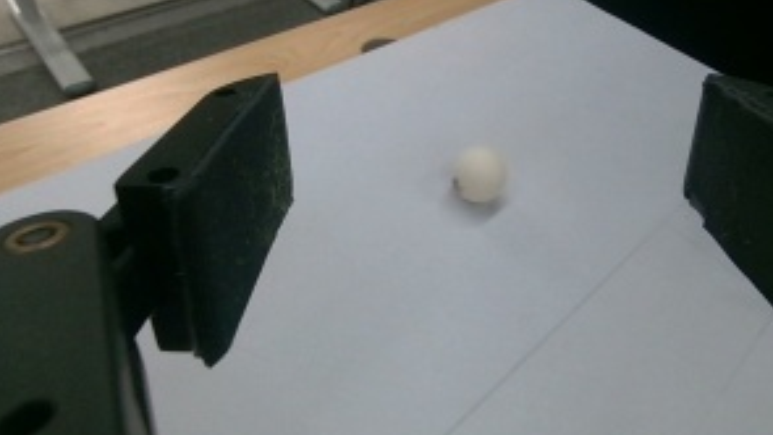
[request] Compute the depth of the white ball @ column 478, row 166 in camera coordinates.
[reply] Around 15.5 inches.
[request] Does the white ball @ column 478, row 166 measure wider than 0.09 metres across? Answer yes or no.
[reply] no
